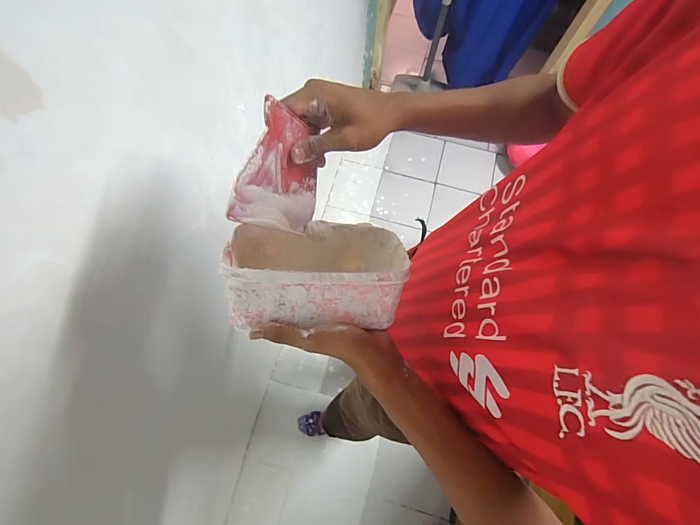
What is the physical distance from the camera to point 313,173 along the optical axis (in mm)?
347

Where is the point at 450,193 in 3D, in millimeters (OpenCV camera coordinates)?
(550, -380, 1810)

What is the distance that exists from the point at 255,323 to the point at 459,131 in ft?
1.059

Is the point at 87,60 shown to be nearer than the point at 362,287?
No

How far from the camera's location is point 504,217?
1.002 ft

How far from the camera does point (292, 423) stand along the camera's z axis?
1.376m

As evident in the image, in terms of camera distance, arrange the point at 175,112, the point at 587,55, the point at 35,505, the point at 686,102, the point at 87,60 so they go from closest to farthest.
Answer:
1. the point at 686,102
2. the point at 587,55
3. the point at 35,505
4. the point at 87,60
5. the point at 175,112

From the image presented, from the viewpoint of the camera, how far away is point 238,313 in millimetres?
316

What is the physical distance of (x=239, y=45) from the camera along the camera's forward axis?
1.455 m

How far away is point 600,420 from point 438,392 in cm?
20.8

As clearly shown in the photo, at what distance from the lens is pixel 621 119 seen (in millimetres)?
204

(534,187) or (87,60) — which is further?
(87,60)

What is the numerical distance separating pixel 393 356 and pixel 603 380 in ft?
0.639

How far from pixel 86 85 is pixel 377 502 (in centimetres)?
197.2

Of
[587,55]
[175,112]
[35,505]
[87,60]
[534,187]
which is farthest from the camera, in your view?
[175,112]

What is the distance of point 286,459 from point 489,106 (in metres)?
1.423

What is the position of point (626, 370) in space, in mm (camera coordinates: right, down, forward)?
(128, 50, 153)

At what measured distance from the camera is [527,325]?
0.728ft

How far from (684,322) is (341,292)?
0.764 feet

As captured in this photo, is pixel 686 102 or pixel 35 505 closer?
pixel 686 102

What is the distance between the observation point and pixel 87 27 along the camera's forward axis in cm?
108.8

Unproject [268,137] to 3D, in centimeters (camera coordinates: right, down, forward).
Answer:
(-6.8, -10.4, 27.6)

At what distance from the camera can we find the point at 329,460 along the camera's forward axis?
1.360 metres
